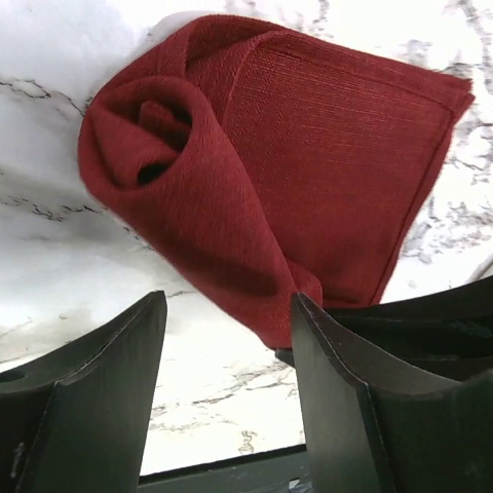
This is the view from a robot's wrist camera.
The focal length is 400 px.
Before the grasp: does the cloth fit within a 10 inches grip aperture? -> Yes.
